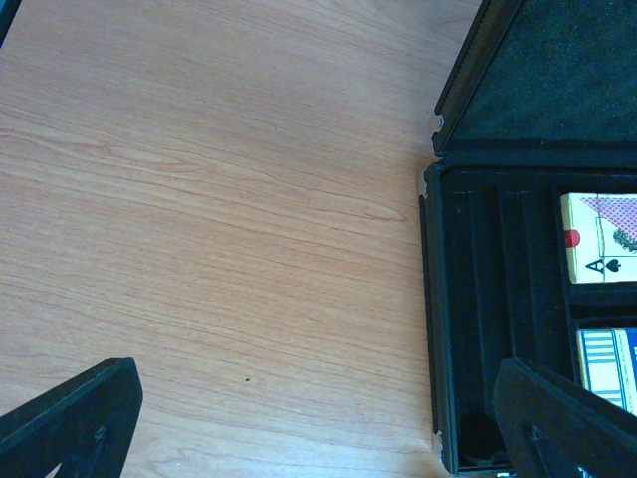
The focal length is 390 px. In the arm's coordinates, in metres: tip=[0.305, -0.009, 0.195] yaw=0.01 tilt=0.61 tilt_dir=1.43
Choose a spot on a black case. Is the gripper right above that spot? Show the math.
Black case: at (535, 105)
Spot straight below the gripper: (290, 334)
Error right in the image ≈ 0.147 m
Error up in the image ≈ 0.142 m
Image right, in the arm's axes = (cos(yaw), sin(yaw)) = (cos(0.01), sin(0.01)) = (1.000, 0.010)
Image up, in the arm's axes = (-sin(yaw), cos(yaw)) = (-0.010, 1.000)
Move = error right * image right + error up * image up = 0.147 * (1.000, 0.010) + 0.142 * (-0.010, 1.000) = (0.146, 0.143) m
Target = tip + move = (0.305, -0.009) + (0.146, 0.143) = (0.451, 0.134) m
Distance to move = sqrt(0.146^2 + 0.143^2) = 0.204 m
Lined up (within 0.02 m)? 0.204 >= 0.02, so no
